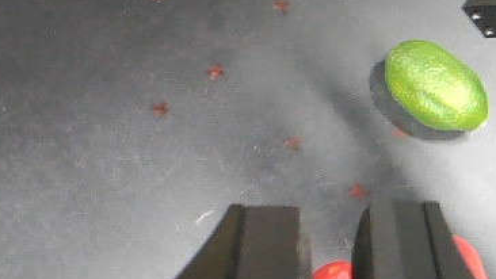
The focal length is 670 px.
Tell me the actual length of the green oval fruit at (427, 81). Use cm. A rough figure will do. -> Somewhere around 8 centimetres.
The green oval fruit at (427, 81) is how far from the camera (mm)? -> Around 463 millimetres.
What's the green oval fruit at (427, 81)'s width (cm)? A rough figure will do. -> Best guess: 5 centimetres.
